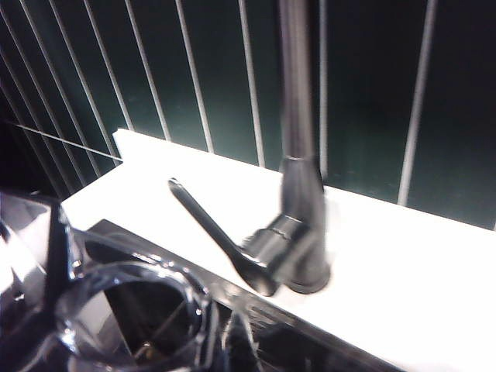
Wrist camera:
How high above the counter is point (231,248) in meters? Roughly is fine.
~0.10m
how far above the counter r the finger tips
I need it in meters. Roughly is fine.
~0.19m
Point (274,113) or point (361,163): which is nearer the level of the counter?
point (361,163)
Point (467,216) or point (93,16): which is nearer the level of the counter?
point (467,216)
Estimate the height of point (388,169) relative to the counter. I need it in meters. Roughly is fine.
~0.09m
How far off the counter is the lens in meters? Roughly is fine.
~0.28m
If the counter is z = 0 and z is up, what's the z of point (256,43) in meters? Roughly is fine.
~0.19m
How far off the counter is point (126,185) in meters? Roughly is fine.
~0.00m
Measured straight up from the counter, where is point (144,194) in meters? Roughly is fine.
~0.00m
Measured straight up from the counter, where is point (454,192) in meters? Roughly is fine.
~0.08m
